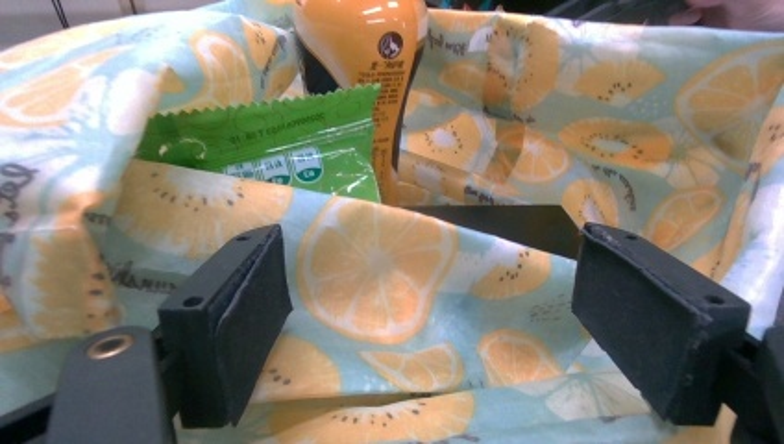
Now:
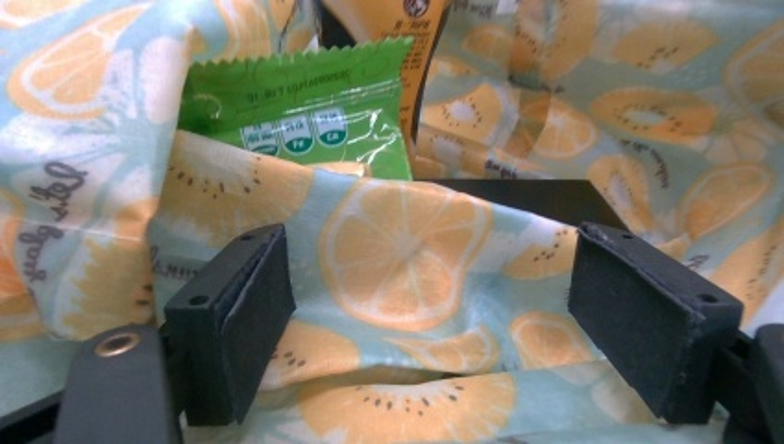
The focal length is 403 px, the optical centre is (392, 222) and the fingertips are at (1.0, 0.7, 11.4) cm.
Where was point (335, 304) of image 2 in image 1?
[312, 316]
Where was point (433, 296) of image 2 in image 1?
[401, 314]
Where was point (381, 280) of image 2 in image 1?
[354, 294]
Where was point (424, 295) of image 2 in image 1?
[393, 311]
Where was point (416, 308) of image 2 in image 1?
[386, 323]
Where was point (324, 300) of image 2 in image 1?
[301, 312]
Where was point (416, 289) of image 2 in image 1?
[386, 306]
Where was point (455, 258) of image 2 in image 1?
[424, 278]
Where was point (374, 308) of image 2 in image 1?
[348, 321]
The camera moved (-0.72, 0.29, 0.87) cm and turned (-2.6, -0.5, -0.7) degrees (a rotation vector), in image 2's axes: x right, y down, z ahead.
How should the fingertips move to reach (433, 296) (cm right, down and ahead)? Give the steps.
Match in image 1: (401, 314)
Lens distortion: small
Corrected for the turn = (401, 314) rotated by (2.6, 0.5, 0.7) degrees = (403, 295)
Disparity in x = 403 − 433 = -30 px
Pixels from centre = 403 − 392 = 11 px
Depth = (focal length × move right − pixels from centre × move ahead) / disparity = (403 × (-0.72) − 11 × 0.87) / (-30) = (-290.16 − 9.57) / (-30) = -299.73 / (-30) = 10.0 cm
Right of the camera = (x − centre x) × depth / focal length = (433 − 392) × 10.0 / 403 = 1.0 cm
Down from the camera = (y − centre y) × depth / focal length = (296 − 222) × 10.0 / 403 = 1.8 cm
Offset = (right, down, depth) − fingertips = (1.0, 1.8, 10.0) − (1.0, 0.7, 11.4) = (0.0, 1.1, -1.4) cm
Would the fingertips close on that exact spot? yes
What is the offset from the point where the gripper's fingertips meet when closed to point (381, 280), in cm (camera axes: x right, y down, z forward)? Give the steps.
Match in image 1: (354, 294)
Lens distortion: small
Corrected for the turn = (354, 294) rotated by (2.6, 0.5, 0.7) degrees = (357, 275)
Disparity in x = 357 − 381 = -24 px
Pixels from centre = 357 − 392 = -35 px
Depth = (focal length × move right − pixels from centre × move ahead) / disparity = (403 × (-0.72) − (-35) × 0.87) / (-24) = (-290.16 − (-30.45)) / (-24) = -259.71 / (-24) = 10.8 cm
Right of the camera = (x − centre x) × depth / focal length = (381 − 392) × 10.8 / 403 = -0.3 cm
Down from the camera = (y − centre y) × depth / focal length = (280 − 222) × 10.8 / 403 = 1.6 cm
Offset = (right, down, depth) − fingertips = (-0.3, 1.6, 10.8) − (1.0, 0.7, 11.4) = (-1.3, 0.9, -0.6) cm
Would the fingertips close on that exact spot? yes
